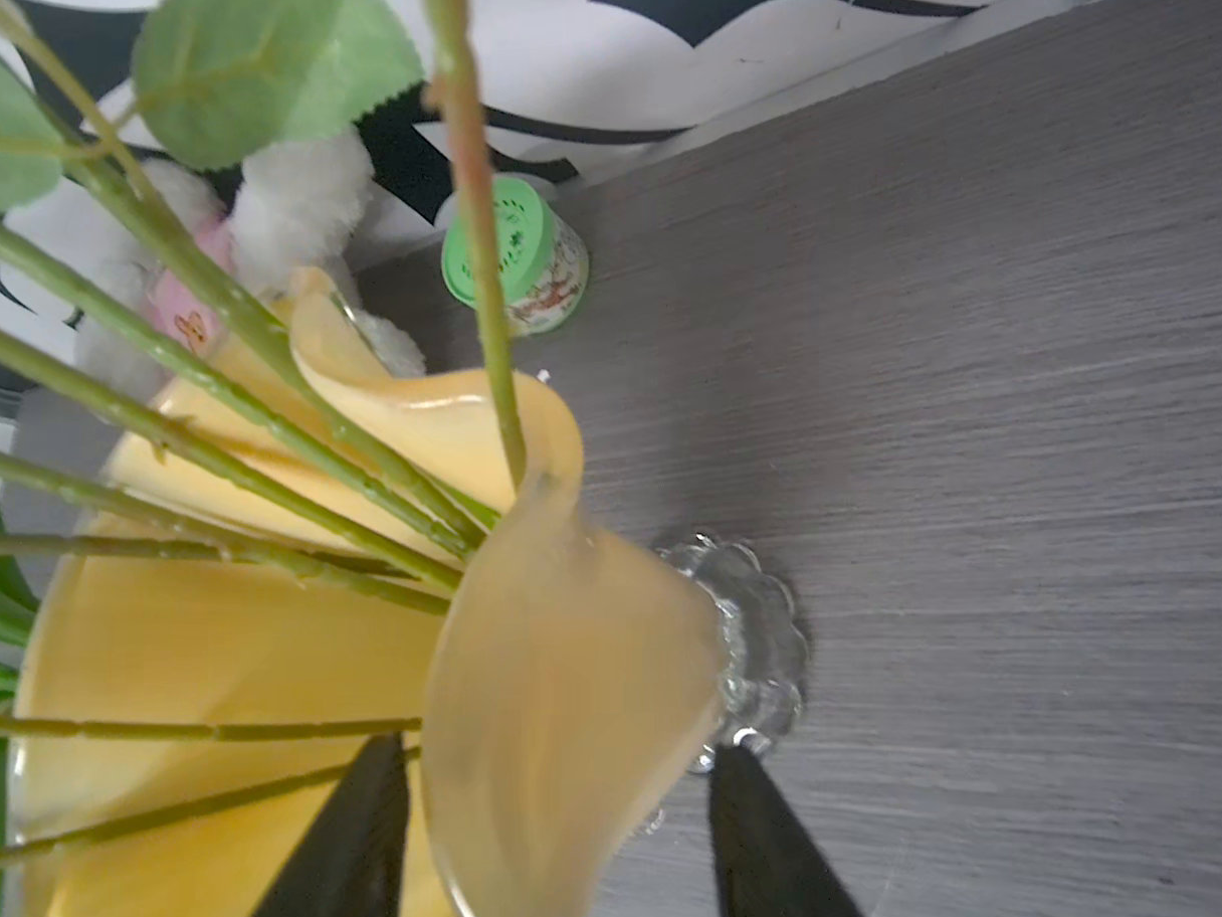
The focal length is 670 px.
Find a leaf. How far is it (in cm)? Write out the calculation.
Location: (274, 51)
Edges: (136, 88), (393, 13)
Apparent size = √((393 − 136)² + (88 − 13)²) = 268 px
Real size ≈ 4.4 cm
Distance = focal length × real size / apparent size = 670 × 4.4 / 268 = 11.0 cm
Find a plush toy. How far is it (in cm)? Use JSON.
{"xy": [300, 202], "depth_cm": 36.7}
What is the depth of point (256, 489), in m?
0.144
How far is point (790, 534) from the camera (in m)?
0.296
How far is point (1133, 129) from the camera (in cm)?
26.8
